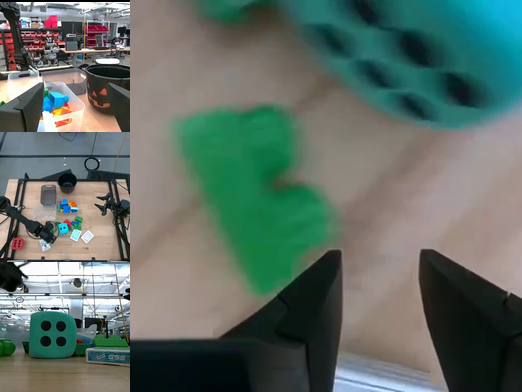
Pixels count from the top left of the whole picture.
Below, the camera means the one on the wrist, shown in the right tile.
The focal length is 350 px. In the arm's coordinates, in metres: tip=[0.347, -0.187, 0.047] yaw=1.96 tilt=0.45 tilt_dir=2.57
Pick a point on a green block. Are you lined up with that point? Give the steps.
Green block: at (254, 203)
Spot straight below the gripper: (323, 230)
Offset right in the picture ≈ -0.033 m
Offset up in the picture ≈ 0.016 m
Picture right, in the arm's axes = (cos(yaw), sin(yaw)) = (cos(1.96), sin(1.96)) = (-0.379, 0.925)
Picture up, in the arm's axes = (-sin(yaw), cos(yaw)) = (-0.925, -0.379)
Move = offset right × picture right + offset up × picture up = -0.033 × (-0.379, 0.925) + 0.016 × (-0.925, -0.379) = (-0.002, -0.037) m
New position = tip + move = (0.347, -0.187) + (-0.002, -0.037) = (0.345, -0.224) m
Length of the move = √((-0.002)² + (-0.037)²) = 0.037 m
Lined up (within 0.02 m)? 0.037 ≥ 0.02, so no
